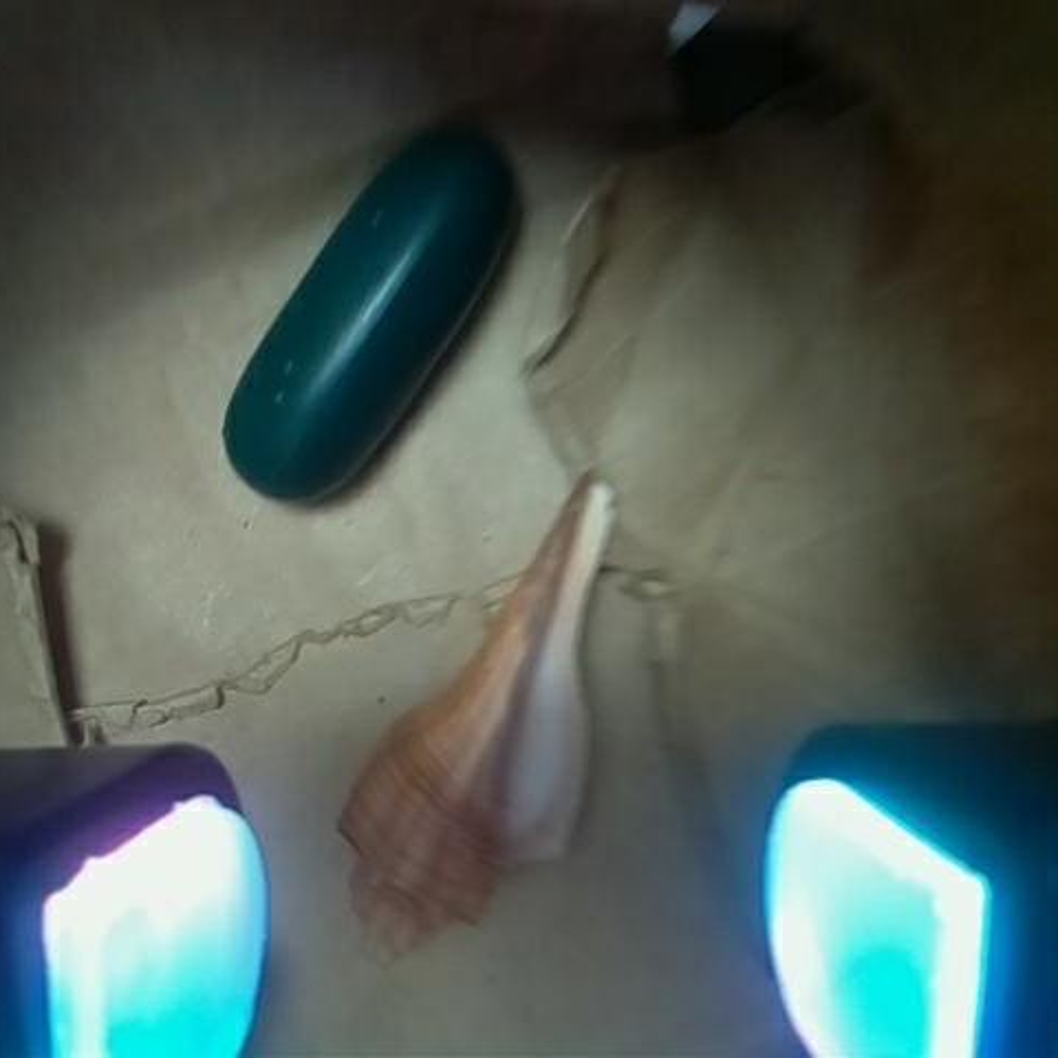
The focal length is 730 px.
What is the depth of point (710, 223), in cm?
12.8
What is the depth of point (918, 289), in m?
0.119
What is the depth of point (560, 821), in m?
0.130
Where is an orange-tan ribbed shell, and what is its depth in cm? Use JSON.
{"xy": [486, 761], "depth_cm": 12.7}
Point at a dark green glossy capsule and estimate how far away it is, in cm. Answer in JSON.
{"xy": [371, 309], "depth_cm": 11.5}
